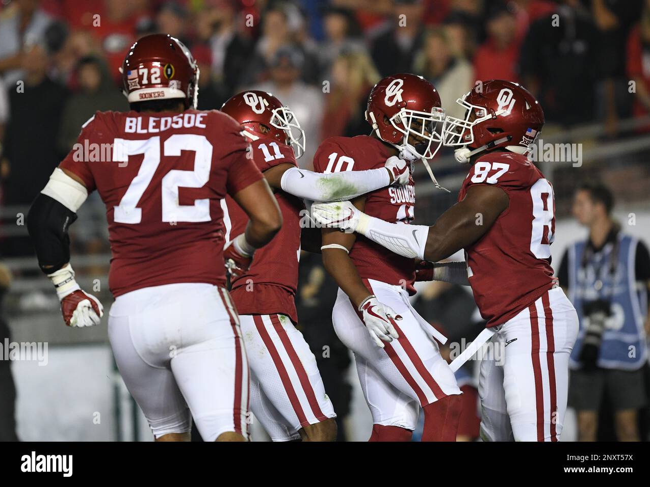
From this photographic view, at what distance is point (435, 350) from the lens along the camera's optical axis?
8.23 m

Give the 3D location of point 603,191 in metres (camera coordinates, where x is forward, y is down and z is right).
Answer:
(15.41, -0.46, 2.43)

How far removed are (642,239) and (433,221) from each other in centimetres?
185

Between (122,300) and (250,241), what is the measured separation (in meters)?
0.71

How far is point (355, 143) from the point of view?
879 centimetres

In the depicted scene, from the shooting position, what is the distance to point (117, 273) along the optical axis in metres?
6.81

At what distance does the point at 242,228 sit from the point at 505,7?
1028 cm

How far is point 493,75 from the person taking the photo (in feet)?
58.9

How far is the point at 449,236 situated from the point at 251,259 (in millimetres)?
988

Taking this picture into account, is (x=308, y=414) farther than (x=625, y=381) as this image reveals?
No

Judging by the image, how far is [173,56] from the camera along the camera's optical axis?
7.04 m

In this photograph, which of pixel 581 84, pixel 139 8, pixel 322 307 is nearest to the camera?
pixel 322 307

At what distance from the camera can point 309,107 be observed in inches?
710

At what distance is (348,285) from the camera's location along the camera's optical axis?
8.21 metres

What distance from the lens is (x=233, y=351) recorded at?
6586 mm

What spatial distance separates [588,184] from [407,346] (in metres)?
7.84

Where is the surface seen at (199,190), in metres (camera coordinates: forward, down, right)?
(6.68, -0.20, -0.48)

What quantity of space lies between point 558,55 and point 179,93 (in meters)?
10.7

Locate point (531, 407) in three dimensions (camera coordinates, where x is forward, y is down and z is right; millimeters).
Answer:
(7909, 736, 929)

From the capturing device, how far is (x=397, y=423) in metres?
8.61

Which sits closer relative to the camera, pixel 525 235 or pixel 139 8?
pixel 525 235

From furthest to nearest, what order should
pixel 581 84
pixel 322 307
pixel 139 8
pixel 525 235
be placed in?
pixel 139 8
pixel 581 84
pixel 322 307
pixel 525 235

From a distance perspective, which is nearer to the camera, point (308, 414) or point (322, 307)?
point (308, 414)
